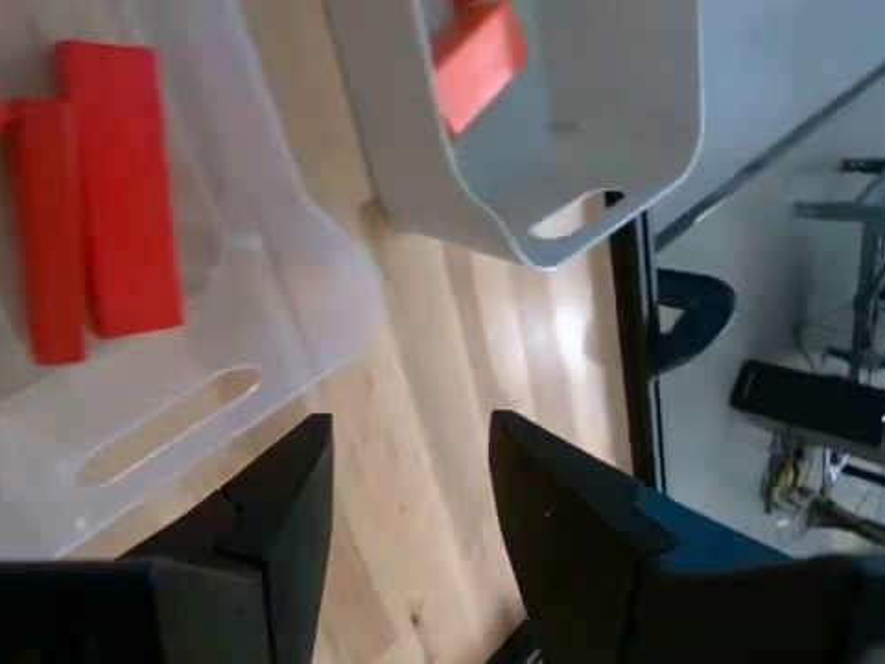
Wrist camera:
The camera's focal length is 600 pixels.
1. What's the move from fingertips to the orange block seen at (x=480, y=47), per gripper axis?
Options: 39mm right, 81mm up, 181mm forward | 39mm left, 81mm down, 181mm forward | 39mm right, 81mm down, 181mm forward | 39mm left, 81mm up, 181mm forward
39mm right, 81mm up, 181mm forward
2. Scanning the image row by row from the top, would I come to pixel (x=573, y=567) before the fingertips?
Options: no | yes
no
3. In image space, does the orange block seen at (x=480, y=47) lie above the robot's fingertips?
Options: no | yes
yes
